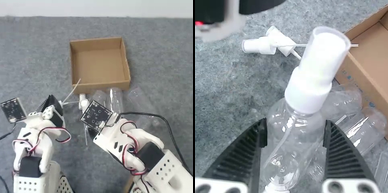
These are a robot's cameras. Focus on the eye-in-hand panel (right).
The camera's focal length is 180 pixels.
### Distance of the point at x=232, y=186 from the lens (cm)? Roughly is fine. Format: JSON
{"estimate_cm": 7}

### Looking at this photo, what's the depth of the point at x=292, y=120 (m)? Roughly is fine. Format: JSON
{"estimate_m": 0.12}

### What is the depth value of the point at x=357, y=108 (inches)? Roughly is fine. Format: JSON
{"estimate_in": 10}

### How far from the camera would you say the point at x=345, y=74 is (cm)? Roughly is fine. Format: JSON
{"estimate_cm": 24}

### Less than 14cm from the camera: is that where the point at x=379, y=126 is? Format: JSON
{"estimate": false}

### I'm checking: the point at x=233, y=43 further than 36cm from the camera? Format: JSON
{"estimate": false}

